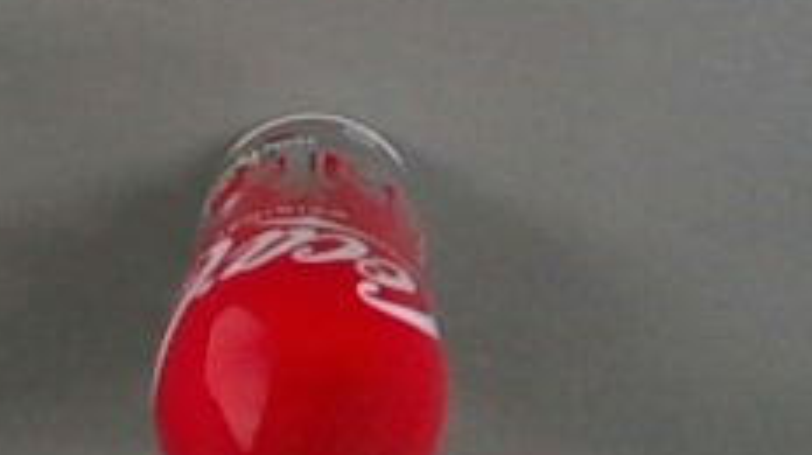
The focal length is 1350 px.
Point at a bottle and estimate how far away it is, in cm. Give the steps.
Location: (299, 365)
Edge pixels: (159, 439), (435, 439)
Size in the image = 435 - 159 = 276 px
True size ≈ 4.5 cm
Depth = focal length · true size / size in the image = 1350 · 4.5 / 276 = 22.0 cm
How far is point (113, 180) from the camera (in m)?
0.336
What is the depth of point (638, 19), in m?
0.323
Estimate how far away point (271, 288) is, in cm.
22.6
